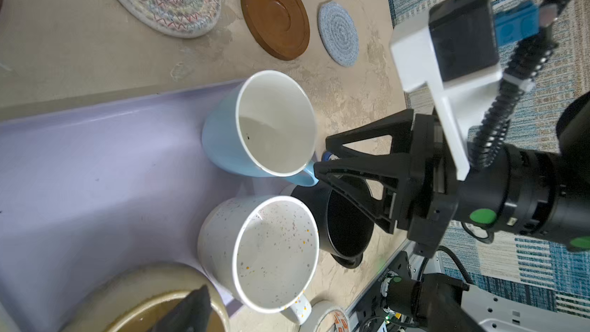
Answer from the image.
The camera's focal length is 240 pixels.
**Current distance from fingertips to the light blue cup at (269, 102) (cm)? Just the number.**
18.5

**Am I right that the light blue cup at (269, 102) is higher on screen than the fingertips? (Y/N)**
Y

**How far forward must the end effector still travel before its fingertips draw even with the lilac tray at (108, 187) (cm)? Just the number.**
11.2

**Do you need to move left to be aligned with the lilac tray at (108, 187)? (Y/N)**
Y

